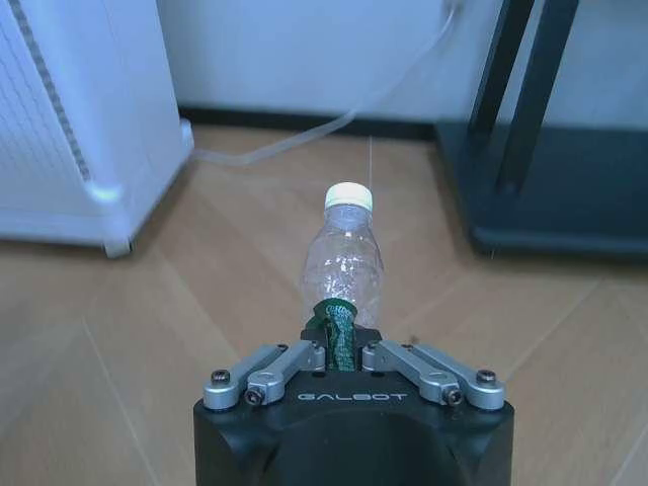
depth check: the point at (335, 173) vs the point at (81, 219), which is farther The point at (335, 173).
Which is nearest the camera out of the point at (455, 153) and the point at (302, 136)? The point at (455, 153).
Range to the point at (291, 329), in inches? Roughly 21.5 inches.
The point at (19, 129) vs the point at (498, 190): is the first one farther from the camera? Nope.
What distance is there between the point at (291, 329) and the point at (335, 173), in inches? Roughly 16.6 inches.
